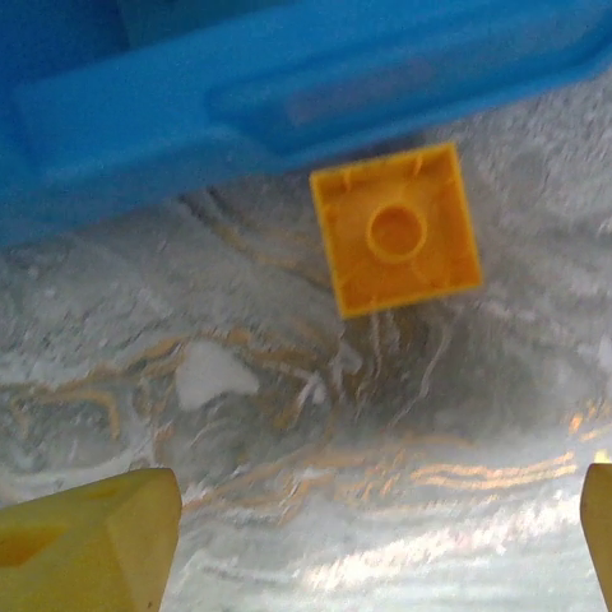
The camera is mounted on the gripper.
Q1. Say someone nudges the blue bin seen at (102, 107) straight away from the middle of the picture. Would it slide right or left?
A1. left

Q2. To turn away from the blue bin seen at (102, 107), should the wrist camera pan left or right?
A2. right

